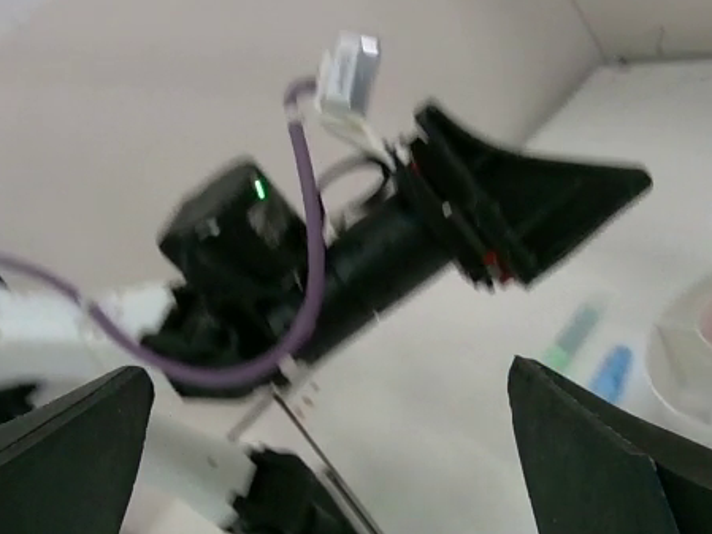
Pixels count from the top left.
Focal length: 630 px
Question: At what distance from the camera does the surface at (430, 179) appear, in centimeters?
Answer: The depth is 30.8 cm.

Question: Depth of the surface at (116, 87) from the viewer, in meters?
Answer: It's roughly 0.722 m from the lens.

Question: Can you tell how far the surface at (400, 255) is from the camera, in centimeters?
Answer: About 33.0 cm.

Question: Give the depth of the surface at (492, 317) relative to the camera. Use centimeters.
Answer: I'd say 72.5 cm.

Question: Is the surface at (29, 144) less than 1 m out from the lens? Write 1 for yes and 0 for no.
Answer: 1

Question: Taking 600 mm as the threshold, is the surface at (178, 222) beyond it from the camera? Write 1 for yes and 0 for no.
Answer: 0

